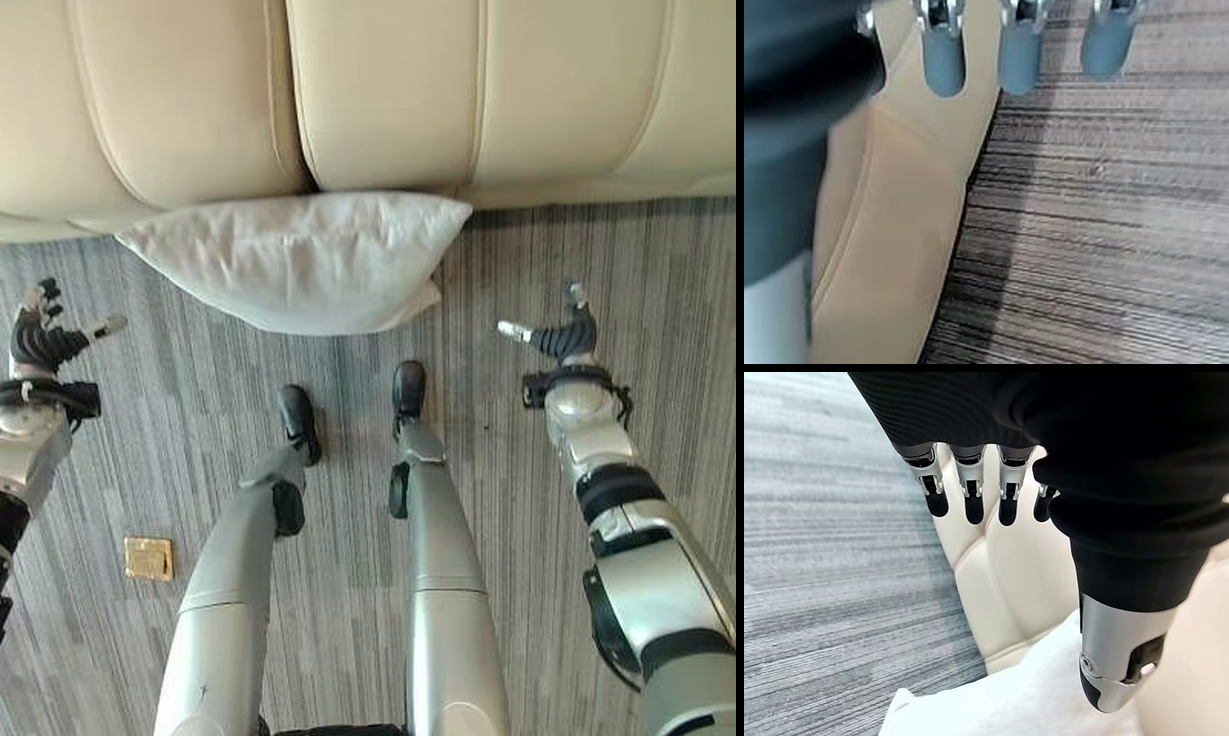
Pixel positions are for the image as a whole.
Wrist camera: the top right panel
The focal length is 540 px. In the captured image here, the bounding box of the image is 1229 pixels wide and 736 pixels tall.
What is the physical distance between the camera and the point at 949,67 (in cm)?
16.9

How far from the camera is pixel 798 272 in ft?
0.217

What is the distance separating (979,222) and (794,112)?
43.9 cm

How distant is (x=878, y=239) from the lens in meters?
0.361

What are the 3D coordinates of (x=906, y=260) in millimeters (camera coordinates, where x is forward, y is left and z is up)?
(394, 59, -58)

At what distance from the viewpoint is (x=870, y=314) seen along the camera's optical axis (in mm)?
358

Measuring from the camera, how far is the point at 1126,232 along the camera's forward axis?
442mm

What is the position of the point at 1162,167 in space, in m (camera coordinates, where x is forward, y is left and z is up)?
(0.453, -0.138, 0.011)

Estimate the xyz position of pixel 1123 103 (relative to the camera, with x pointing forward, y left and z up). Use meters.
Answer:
(0.486, -0.115, 0.067)

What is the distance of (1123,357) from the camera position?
0.411 m

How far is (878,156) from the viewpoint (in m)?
0.356

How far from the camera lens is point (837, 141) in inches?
12.34

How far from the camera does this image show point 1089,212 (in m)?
0.459
